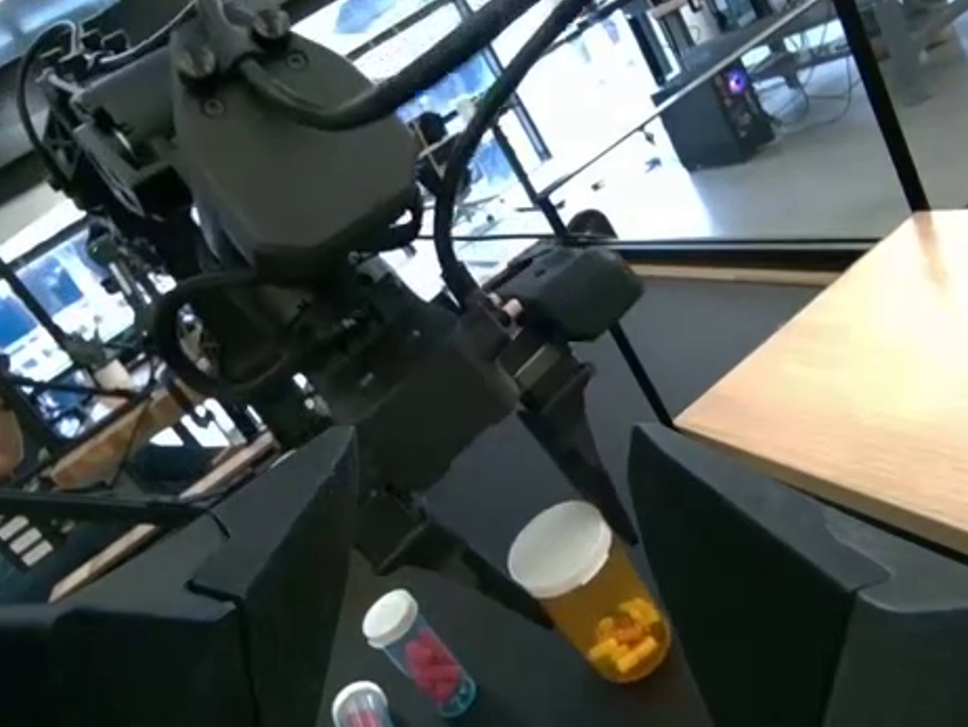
What's the white cap at pixel (562, 545)'s width? (in inches)
Answer: 1.6
Depth reading at the white cap at pixel (562, 545)? (in inches)
Answer: 10.7
